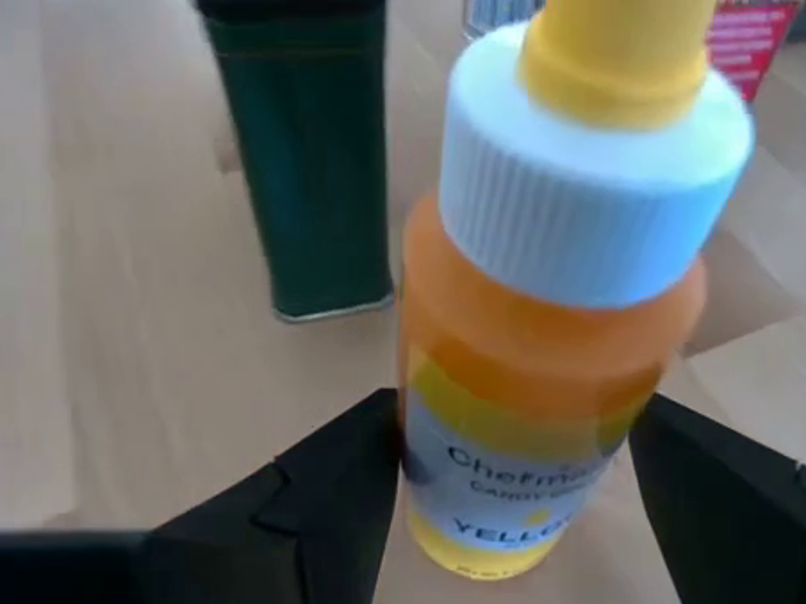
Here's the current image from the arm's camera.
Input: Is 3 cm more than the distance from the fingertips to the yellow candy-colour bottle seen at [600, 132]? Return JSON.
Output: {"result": false}
